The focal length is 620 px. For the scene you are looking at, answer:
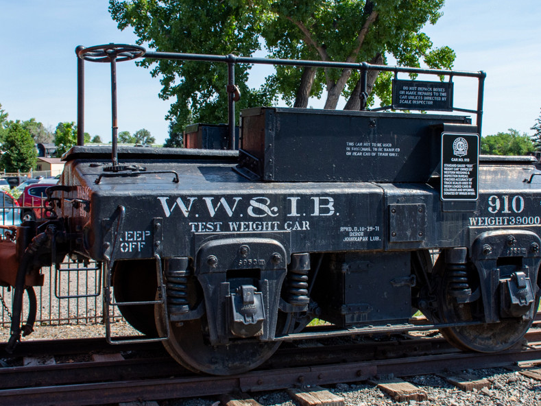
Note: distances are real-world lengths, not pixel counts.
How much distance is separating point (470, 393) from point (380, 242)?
1504 millimetres

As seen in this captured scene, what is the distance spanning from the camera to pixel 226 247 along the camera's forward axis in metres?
4.87

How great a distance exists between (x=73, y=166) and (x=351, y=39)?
47.7ft

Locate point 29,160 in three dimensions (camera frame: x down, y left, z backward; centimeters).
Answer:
(-390, 2193, -5763)

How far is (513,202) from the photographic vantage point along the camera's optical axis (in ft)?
19.0

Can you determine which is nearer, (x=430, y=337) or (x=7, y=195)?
(x=430, y=337)

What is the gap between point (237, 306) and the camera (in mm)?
4913

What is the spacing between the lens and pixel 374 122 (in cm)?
556

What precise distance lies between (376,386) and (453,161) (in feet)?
6.97

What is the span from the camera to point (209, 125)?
6.67 meters

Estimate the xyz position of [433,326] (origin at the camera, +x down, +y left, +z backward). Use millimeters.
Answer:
(1120, -1484, -5536)

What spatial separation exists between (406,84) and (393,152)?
742 mm

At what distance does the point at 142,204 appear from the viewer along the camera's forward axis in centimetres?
471

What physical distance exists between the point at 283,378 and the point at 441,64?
16.8 m

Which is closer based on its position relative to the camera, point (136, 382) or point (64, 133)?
point (136, 382)

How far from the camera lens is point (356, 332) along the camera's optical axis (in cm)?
529

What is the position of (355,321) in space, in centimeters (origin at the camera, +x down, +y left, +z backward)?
(107, -76, -549)

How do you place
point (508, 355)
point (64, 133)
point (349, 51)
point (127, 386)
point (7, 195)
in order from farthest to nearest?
1. point (64, 133)
2. point (349, 51)
3. point (7, 195)
4. point (508, 355)
5. point (127, 386)

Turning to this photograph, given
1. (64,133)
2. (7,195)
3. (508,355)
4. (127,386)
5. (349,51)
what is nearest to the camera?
(127,386)

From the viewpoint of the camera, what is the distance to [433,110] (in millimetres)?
5919

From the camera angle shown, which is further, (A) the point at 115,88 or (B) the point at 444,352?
(B) the point at 444,352

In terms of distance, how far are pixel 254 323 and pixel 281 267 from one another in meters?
0.50

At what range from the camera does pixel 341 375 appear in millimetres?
5490
